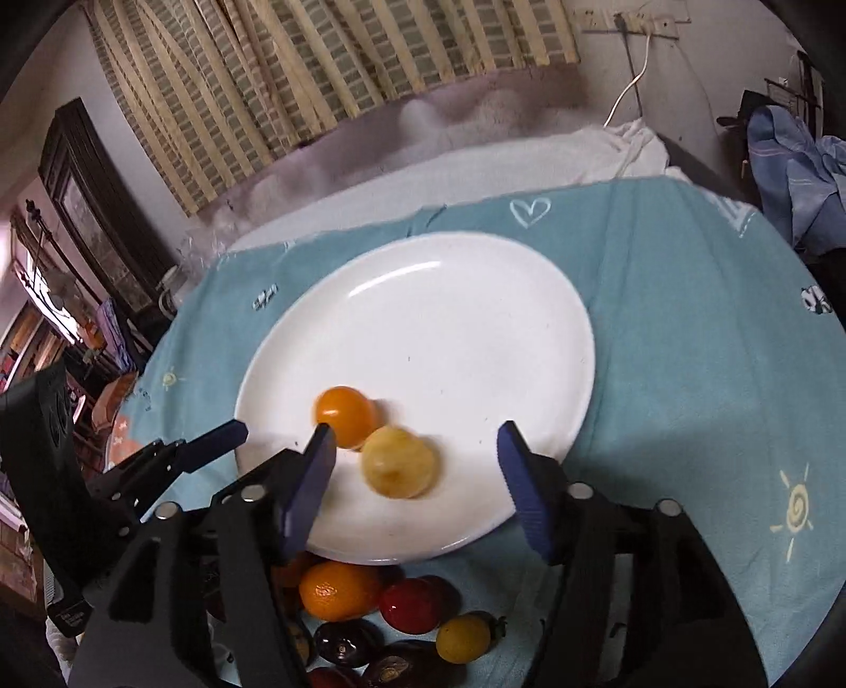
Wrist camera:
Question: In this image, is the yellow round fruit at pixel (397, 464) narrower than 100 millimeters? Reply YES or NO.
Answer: YES

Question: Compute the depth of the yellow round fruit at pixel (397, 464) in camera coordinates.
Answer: 152 millimeters

